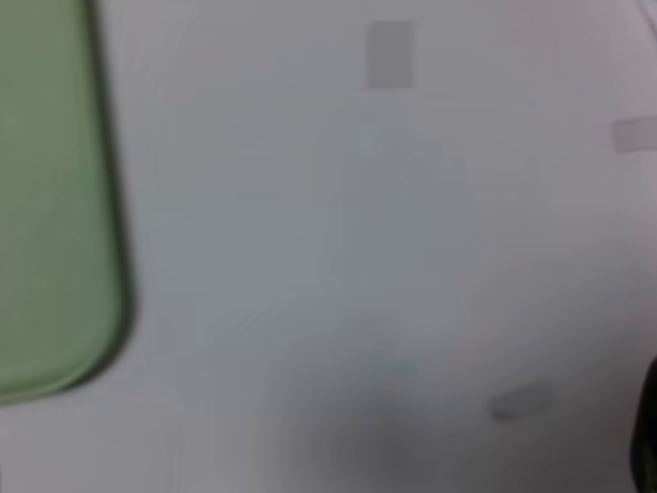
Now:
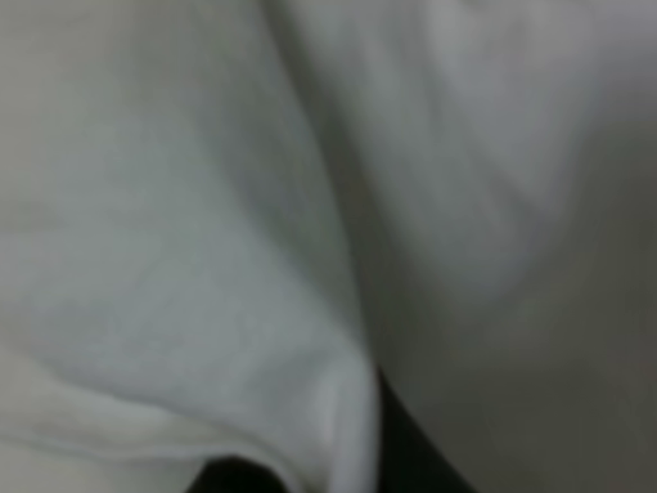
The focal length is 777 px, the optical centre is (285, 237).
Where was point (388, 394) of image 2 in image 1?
on the gripper
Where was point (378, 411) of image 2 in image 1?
on the gripper
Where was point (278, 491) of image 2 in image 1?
on the gripper
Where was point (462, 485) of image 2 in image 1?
on the gripper
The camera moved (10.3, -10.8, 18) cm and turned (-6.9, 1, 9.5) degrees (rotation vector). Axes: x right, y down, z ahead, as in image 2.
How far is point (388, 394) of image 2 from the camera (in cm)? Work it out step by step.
Match in image 1: it moves with the camera, so can't triangulate
Depth ≈ 10.9 cm
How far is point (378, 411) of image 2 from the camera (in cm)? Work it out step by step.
Match in image 1: it moves with the camera, so can't triangulate
Depth ≈ 10.5 cm
